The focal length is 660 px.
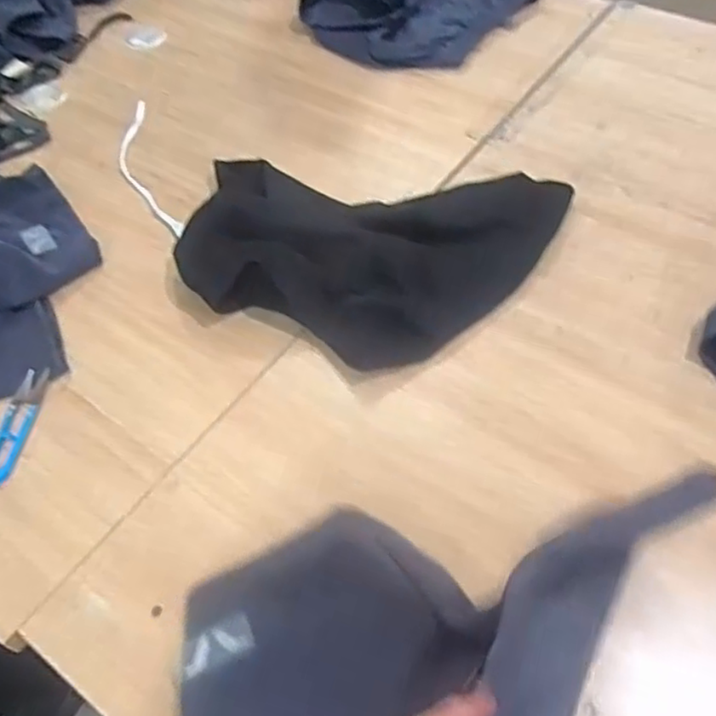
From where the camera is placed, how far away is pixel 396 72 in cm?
94.4

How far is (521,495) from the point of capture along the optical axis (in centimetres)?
56.4

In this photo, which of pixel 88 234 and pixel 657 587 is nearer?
pixel 657 587

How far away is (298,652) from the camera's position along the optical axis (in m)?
0.49

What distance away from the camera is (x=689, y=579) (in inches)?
20.22

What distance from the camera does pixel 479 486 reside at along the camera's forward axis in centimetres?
57.5

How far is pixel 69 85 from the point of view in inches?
39.40

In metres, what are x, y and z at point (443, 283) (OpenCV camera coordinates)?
(0.088, -0.077, 0.671)

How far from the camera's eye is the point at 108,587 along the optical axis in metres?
0.56

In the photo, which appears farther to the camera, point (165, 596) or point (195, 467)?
point (195, 467)

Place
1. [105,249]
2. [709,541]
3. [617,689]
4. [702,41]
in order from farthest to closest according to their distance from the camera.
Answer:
[702,41] > [105,249] > [709,541] > [617,689]

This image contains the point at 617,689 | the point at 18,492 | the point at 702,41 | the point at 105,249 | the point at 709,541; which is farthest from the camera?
the point at 702,41

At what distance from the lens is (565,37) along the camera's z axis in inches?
38.43

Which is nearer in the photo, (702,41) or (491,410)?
(491,410)

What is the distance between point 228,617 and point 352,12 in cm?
86.0

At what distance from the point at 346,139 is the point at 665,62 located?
0.49 metres

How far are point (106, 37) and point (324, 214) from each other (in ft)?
2.02

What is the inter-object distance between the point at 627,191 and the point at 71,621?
72.2 cm

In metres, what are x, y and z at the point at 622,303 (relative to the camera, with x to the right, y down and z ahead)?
(0.278, -0.057, 0.679)

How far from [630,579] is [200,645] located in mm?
328

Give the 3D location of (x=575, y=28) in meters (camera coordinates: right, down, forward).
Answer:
(0.339, -0.512, 0.987)

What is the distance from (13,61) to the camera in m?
1.01

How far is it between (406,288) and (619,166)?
351 mm
